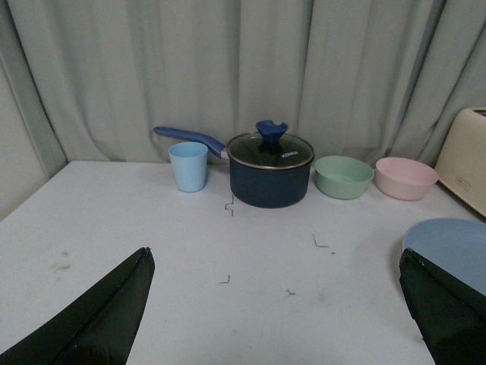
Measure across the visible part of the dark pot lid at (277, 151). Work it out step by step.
True size ~ 16.4 cm
Edge pixels: (227, 149), (313, 153)
Apparent size = sqrt((313 - 227)**2 + (153 - 149)**2) = 86 px
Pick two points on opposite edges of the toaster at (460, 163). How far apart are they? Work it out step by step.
True size ~ 17.6 cm
Edge pixels: (460, 111), (460, 198)
Apparent size = 198 - 111 = 87 px
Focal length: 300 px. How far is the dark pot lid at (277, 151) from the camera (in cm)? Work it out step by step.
Depth = focal length * true size / apparent size = 300 * 16.4 / 86 = 57.2 cm
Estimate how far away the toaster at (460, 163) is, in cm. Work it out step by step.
Depth = focal length * true size / apparent size = 300 * 17.6 / 87 = 60.7 cm
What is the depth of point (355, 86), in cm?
59.2
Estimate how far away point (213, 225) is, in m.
0.538
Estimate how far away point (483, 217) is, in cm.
57.2
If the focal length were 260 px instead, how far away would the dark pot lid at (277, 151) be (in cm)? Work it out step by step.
Depth = focal length * true size / apparent size = 260 * 16.4 / 86 = 49.6 cm
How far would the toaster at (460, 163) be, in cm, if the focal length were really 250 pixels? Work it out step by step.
Depth = focal length * true size / apparent size = 250 * 17.6 / 87 = 50.6 cm
